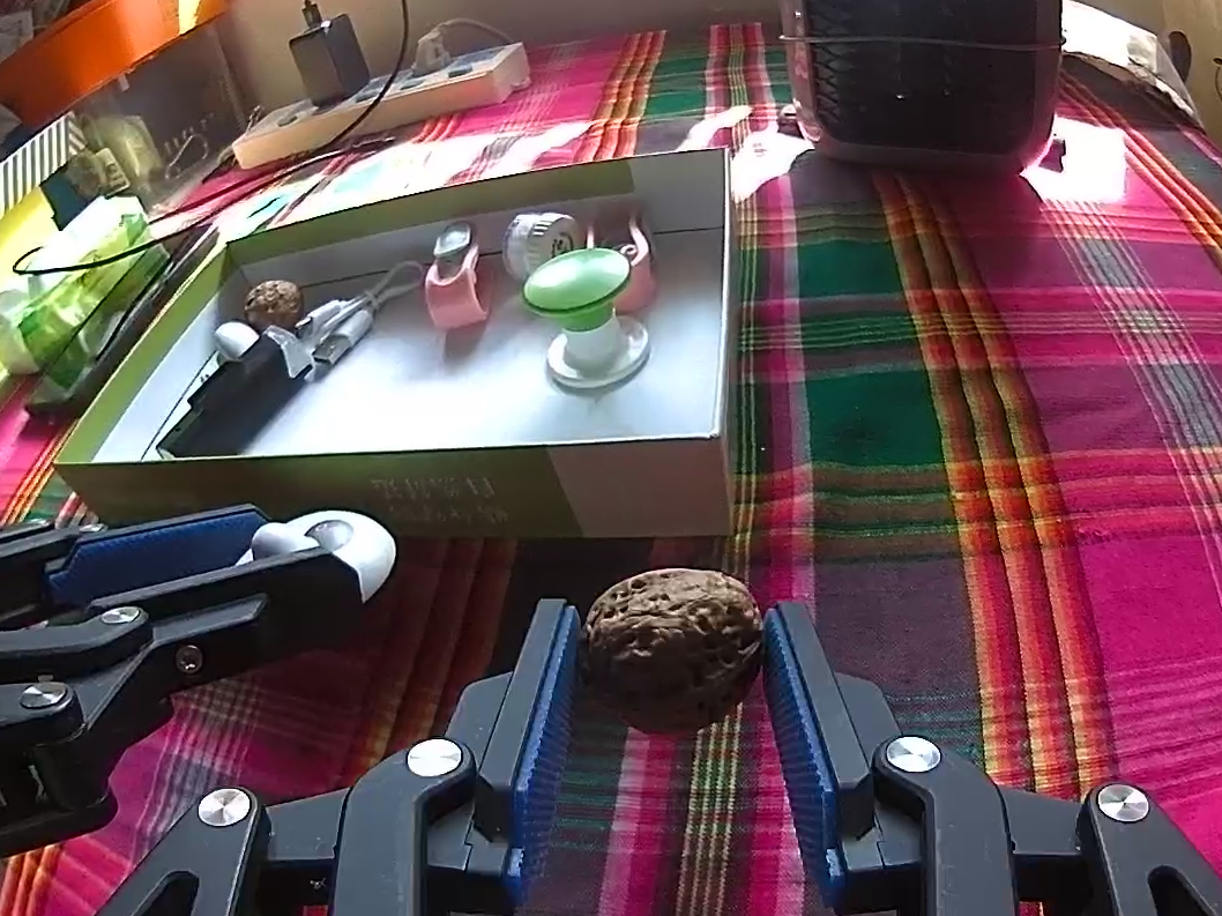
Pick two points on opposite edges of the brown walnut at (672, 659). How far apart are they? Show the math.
Physical span ≈ 2.8 cm
Edges: (672, 568), (672, 734)
Apparent span = 734 - 568 = 166 px
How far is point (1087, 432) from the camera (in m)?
0.175
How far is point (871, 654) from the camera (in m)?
0.146
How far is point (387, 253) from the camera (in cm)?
28.7
